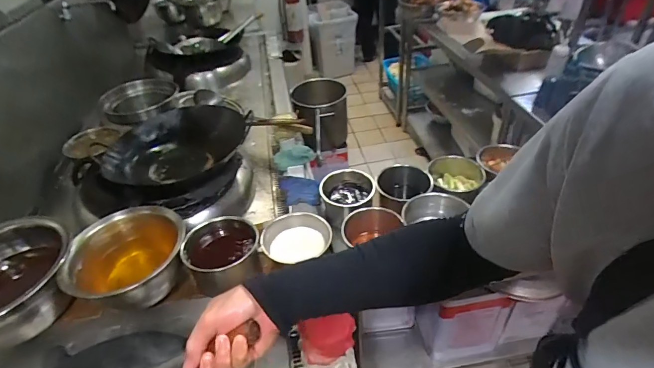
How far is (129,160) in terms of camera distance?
44.19 inches

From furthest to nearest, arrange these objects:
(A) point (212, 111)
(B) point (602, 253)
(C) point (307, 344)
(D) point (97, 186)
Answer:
(A) point (212, 111) > (D) point (97, 186) > (C) point (307, 344) > (B) point (602, 253)

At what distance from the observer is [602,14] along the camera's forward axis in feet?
6.856

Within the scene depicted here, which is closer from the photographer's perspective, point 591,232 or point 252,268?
point 591,232

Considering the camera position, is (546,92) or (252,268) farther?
(546,92)

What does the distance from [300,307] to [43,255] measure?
2.679ft

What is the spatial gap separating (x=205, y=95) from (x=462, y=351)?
1386mm

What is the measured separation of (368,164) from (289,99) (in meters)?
0.657

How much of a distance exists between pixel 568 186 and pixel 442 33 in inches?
54.75

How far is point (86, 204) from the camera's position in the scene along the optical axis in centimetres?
105.2

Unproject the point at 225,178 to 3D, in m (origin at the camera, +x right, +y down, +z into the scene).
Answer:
(-0.301, -0.017, 1.101)

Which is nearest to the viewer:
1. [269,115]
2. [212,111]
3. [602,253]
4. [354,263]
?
[602,253]

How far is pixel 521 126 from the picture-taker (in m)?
1.313

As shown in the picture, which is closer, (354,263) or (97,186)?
(354,263)

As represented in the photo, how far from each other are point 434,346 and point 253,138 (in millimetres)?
955

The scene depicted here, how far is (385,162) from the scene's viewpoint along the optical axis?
2.401 m

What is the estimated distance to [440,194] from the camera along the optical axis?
0.948 m

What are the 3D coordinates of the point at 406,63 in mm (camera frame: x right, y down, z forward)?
(504, -763, 2376)

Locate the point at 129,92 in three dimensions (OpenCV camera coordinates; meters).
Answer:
(-0.950, -0.438, 1.780)

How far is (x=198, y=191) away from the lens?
3.489 feet

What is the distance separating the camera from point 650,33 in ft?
4.053

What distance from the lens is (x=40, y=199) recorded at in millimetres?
1599

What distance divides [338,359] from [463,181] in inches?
24.04
